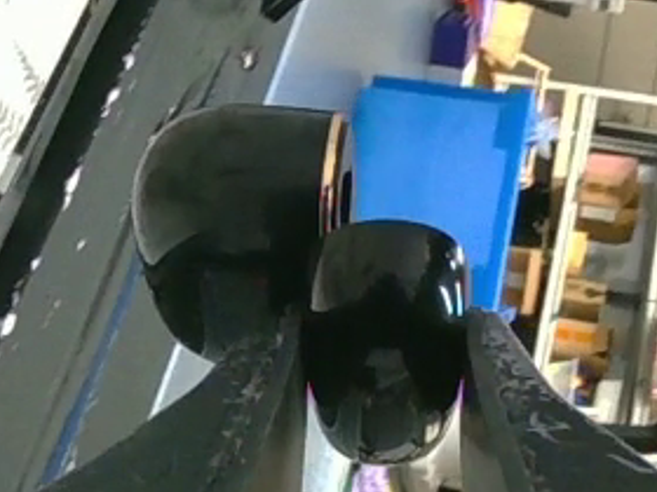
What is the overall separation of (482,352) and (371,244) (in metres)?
0.019

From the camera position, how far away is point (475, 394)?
11.1 centimetres

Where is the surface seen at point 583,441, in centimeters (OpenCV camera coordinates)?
(2.4, 1.8, 9.3)

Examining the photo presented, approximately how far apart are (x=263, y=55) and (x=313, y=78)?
95mm

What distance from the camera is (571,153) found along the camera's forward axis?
13.994ft

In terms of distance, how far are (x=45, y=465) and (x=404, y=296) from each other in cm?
25.0

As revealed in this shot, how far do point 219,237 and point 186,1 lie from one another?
266 mm

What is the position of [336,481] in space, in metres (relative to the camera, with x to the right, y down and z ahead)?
(0.008, 0.190, 0.824)

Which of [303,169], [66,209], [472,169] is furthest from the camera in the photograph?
[472,169]

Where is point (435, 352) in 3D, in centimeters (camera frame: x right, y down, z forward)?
(1.4, 1.3, 12.8)

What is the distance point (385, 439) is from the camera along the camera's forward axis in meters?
0.133

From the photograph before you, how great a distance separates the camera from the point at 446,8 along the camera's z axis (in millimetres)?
904

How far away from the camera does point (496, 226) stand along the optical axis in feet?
2.020

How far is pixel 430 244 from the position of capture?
0.424 ft

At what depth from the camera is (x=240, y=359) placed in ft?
0.394

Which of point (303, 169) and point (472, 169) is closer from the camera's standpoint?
point (303, 169)

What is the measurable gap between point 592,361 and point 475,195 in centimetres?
357.3

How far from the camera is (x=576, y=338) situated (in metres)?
4.058

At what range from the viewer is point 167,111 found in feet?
1.274

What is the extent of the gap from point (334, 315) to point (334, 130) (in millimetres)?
28

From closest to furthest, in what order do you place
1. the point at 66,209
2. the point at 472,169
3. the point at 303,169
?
the point at 303,169 < the point at 66,209 < the point at 472,169

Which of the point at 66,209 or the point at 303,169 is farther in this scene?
the point at 66,209
